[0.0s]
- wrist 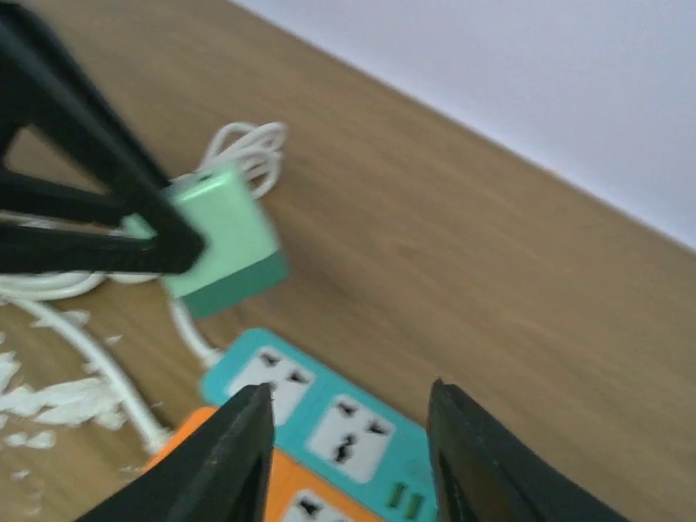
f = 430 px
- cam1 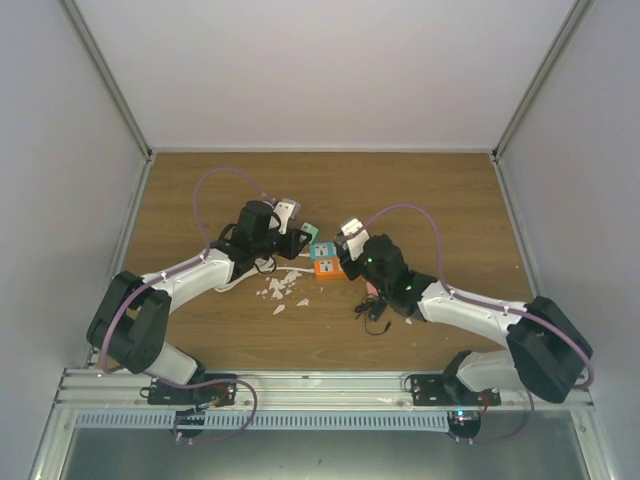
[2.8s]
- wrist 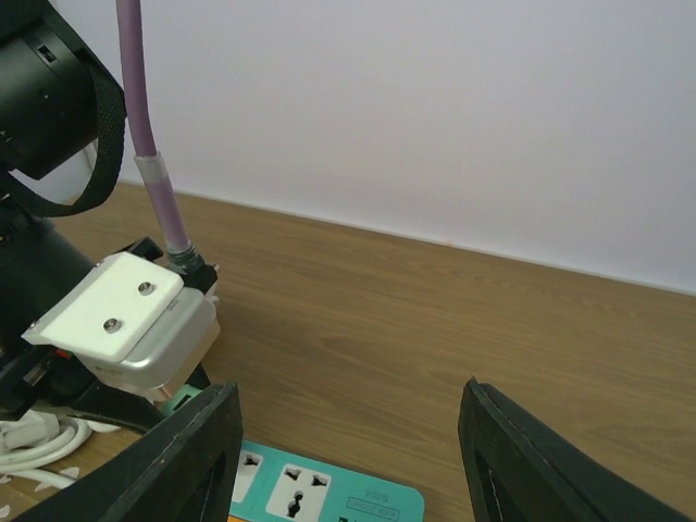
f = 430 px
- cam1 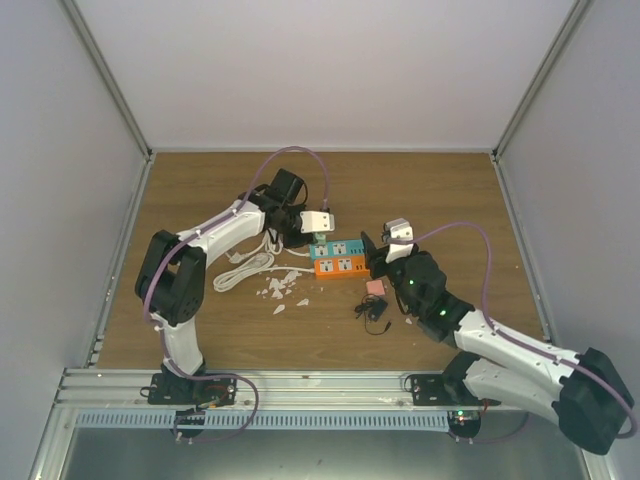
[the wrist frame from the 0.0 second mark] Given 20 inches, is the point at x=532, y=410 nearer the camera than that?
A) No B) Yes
B

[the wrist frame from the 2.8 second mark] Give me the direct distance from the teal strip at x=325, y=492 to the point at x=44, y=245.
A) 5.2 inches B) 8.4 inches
B

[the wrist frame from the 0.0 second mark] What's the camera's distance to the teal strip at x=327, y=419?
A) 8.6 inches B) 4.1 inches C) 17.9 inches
A

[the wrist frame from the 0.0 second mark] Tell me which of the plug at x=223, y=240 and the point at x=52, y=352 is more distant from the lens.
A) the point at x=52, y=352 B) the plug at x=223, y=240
A

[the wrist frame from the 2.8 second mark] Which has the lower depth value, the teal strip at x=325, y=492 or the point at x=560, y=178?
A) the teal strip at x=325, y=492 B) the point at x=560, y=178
A

